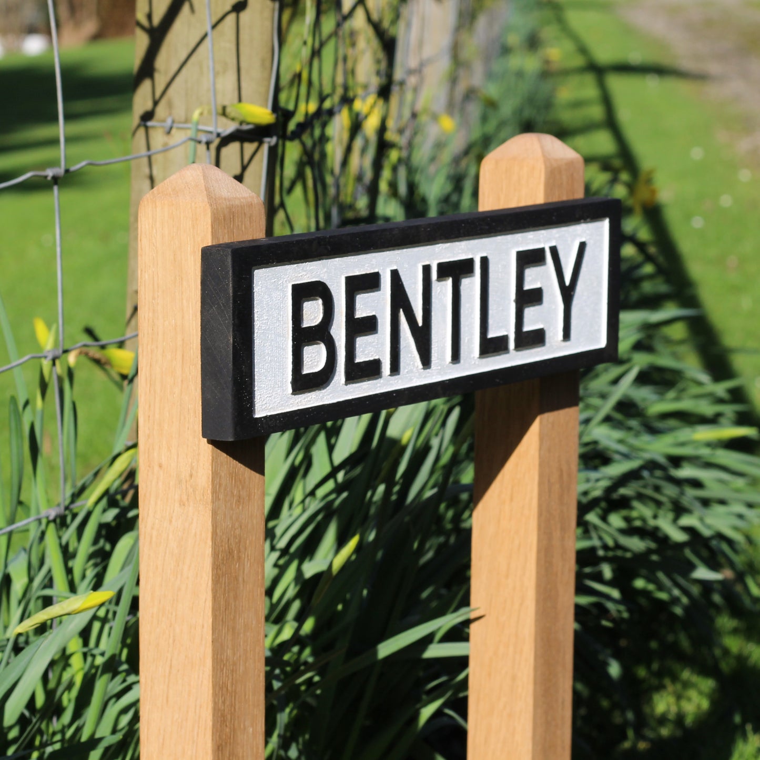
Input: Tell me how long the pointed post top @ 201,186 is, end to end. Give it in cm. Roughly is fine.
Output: It comes to about 7 cm.
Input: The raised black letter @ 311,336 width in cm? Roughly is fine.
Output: Looks like 3 cm.
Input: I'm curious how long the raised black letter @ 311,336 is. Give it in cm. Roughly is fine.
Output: Roughly 7 cm.
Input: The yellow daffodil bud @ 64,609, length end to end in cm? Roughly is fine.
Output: It measures roughly 8 cm.
